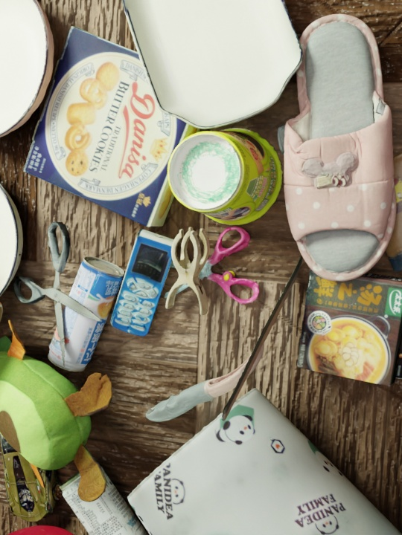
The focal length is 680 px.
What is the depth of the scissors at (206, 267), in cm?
80.2
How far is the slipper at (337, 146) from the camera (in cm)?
69.6
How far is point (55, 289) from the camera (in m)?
0.815
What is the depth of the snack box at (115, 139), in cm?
80.3
